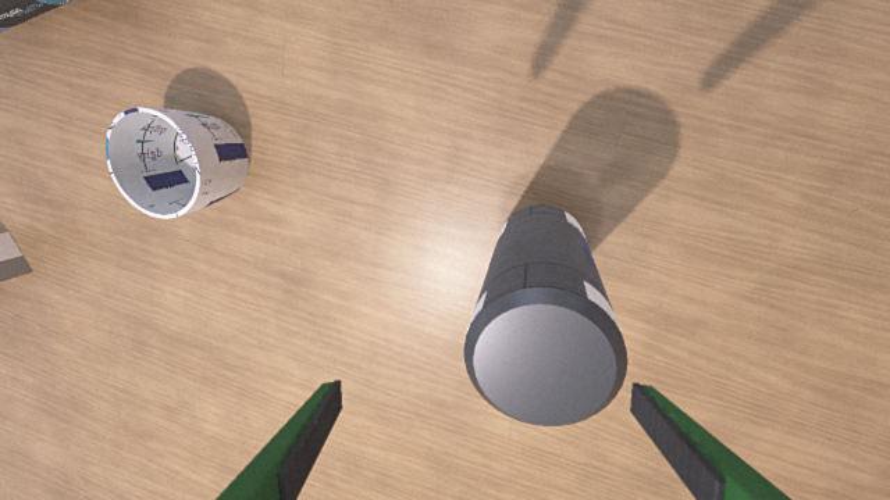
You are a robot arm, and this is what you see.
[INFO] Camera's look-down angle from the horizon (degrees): 68°
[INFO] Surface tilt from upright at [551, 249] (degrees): 0°
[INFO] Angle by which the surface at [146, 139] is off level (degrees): 85°
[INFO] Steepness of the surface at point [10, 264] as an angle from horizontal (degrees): 90°
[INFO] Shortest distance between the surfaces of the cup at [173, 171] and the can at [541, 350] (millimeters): 173 millimetres
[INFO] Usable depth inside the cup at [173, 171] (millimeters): 45 millimetres
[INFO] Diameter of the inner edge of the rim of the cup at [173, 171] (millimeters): 60 millimetres
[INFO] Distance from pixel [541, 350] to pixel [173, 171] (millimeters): 282 millimetres
